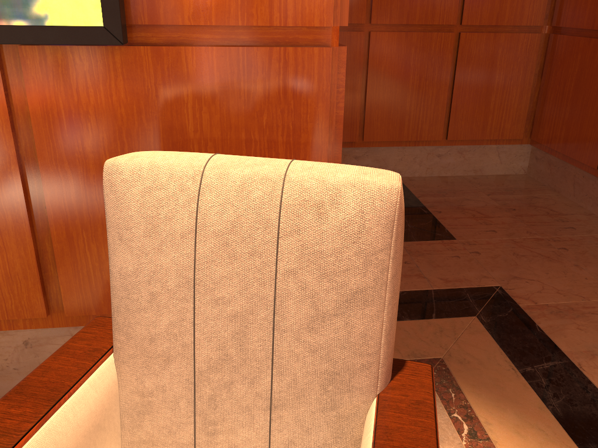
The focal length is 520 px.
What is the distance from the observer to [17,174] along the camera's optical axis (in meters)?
1.33

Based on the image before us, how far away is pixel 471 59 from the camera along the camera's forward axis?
3.59 m

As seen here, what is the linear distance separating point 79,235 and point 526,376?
5.12 feet

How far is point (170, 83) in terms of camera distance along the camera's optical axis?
129 centimetres

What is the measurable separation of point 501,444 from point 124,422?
1.12m

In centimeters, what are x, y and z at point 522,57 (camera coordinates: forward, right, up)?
(363, 157, 102)

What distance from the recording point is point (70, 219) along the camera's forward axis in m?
1.39

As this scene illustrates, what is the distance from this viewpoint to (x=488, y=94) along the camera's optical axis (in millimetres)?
3699

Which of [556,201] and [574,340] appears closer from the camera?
[574,340]

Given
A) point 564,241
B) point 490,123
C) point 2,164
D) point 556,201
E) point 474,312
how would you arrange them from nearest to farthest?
point 2,164 → point 474,312 → point 564,241 → point 556,201 → point 490,123

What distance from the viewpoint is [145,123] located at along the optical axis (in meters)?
1.32

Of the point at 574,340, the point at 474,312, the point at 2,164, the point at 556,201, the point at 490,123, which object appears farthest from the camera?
the point at 490,123

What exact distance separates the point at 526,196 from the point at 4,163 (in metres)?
3.23

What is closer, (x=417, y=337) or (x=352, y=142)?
(x=417, y=337)

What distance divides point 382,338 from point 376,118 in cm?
291

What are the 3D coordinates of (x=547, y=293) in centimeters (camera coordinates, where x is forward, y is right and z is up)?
(237, 114, -41)

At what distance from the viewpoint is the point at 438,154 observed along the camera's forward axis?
388 centimetres

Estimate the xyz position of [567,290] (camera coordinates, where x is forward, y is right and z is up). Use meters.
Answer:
(2.39, 1.24, -0.40)

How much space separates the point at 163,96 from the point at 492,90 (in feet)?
9.82

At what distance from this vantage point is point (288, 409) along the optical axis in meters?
0.93

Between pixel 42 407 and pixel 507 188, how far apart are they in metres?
3.45

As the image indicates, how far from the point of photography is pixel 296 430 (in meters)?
0.93
